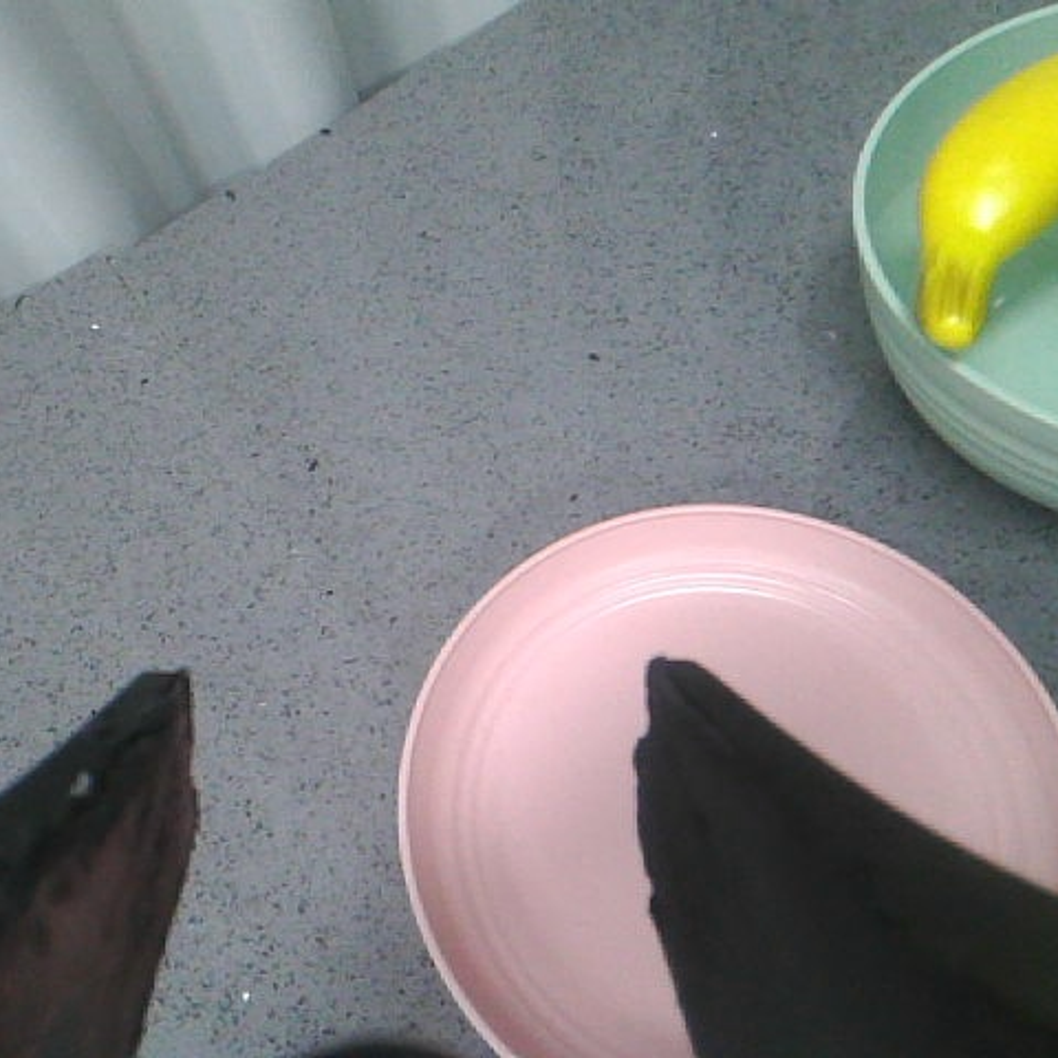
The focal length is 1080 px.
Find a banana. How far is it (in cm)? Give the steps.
Position in the image: (1026, 155)
Edge pixels: (952, 126), (1055, 219)
Span in the image = √((1055 − 952)² + (219 − 126)²) = 139 px
Actual span ≈ 4.0 cm
Distance from the camera = focal length × actual span ÷ span in the image = 1080 × 4.0 ÷ 139 = 31.1 cm
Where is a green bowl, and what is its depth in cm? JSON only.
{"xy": [1019, 402], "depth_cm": 29.4}
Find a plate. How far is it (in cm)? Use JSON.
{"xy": [818, 622], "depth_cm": 36.3}
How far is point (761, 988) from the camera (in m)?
0.080
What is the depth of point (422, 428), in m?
0.458
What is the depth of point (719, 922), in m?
0.089
